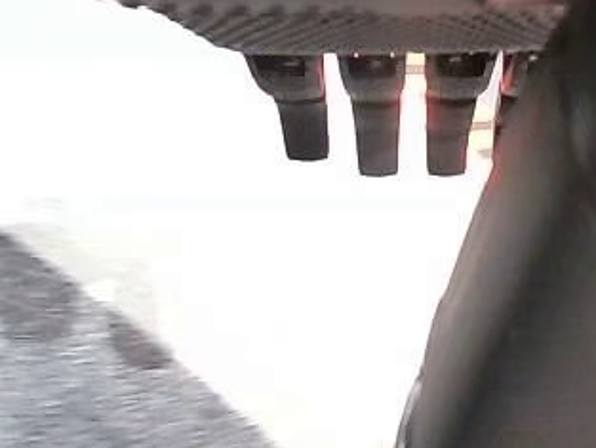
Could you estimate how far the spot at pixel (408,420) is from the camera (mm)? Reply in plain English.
Along the camera's viewing axis, the spot at pixel (408,420) is 101 mm out.
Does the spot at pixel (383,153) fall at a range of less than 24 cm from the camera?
Yes.
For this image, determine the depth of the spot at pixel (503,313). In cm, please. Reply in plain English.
The spot at pixel (503,313) sits 6.8 cm from the camera.
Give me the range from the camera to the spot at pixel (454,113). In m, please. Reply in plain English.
From where the picture was taken, the spot at pixel (454,113) is about 0.150 m away.
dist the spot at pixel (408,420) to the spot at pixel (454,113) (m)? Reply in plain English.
In the real scene, the spot at pixel (408,420) and the spot at pixel (454,113) are separated by 0.084 m, point to point.
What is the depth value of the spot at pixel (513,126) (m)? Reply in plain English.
The spot at pixel (513,126) sits 0.072 m from the camera.
